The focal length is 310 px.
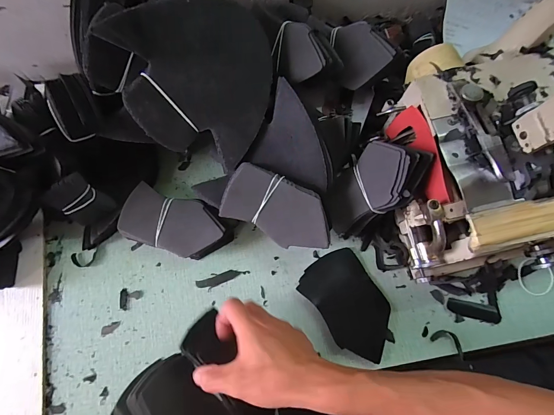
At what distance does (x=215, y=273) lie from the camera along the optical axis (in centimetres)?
44.9

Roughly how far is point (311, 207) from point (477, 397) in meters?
0.240

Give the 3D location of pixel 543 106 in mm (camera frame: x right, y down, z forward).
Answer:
(232, -88, 270)

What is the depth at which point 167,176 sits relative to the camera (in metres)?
0.488

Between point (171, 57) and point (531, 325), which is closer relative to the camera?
point (171, 57)

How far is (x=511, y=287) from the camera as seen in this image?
44.1cm

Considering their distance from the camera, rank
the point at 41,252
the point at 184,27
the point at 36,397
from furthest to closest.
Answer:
the point at 41,252, the point at 36,397, the point at 184,27

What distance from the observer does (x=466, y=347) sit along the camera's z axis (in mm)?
421

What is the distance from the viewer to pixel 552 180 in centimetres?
33.7

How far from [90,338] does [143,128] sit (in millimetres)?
294

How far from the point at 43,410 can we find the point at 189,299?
0.219 meters

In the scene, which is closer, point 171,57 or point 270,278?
point 171,57

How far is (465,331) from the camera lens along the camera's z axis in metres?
0.426

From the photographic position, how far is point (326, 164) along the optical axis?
403 mm

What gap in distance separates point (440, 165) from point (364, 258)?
168mm

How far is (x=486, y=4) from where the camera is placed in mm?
515

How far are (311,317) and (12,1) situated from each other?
569mm

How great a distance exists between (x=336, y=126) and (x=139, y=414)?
0.406 m

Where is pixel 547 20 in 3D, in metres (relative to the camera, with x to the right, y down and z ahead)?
(0.298, -0.206, 0.341)

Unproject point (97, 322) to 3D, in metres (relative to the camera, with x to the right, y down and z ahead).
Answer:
(-0.247, 0.160, 0.428)

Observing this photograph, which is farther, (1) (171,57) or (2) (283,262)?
(2) (283,262)

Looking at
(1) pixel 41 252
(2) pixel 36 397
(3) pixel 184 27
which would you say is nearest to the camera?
(3) pixel 184 27

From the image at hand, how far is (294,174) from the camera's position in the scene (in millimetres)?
416
